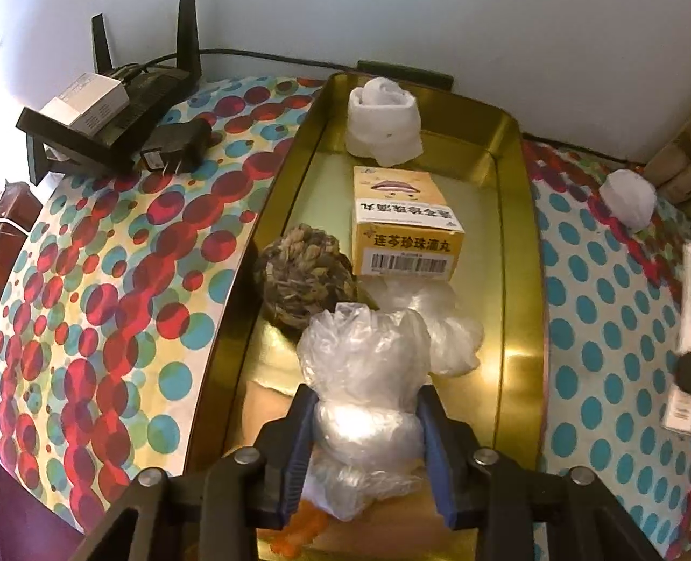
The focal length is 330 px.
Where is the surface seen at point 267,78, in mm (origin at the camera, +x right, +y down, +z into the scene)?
(-86, -218, 300)

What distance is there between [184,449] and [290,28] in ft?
1.22

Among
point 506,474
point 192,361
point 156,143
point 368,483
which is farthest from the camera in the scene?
point 156,143

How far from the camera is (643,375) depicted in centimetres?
18.1

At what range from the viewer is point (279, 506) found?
5.9 centimetres

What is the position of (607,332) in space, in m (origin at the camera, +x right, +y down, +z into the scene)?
(0.206, 0.038, 0.197)

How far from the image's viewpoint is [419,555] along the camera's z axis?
13.1 centimetres

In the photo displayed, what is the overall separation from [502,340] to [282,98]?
0.29 m

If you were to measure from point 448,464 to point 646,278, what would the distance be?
1.034ft

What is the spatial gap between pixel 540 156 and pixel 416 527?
33.8 centimetres

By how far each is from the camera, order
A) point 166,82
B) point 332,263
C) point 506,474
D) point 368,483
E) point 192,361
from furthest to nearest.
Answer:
point 166,82
point 192,361
point 332,263
point 368,483
point 506,474

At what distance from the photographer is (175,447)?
0.511ft

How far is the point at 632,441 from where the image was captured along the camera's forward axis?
0.16 m

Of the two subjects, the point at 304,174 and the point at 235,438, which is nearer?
the point at 235,438

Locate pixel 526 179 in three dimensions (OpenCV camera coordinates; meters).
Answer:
(0.118, -0.069, 0.188)

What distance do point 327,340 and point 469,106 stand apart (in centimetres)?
22.3

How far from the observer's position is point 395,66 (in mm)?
283

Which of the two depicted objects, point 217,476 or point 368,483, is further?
point 368,483

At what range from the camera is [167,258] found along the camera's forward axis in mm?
208

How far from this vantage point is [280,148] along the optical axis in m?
0.26

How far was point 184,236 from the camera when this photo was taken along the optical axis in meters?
0.22

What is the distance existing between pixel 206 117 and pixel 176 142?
6.5cm

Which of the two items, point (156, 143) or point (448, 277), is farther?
point (156, 143)
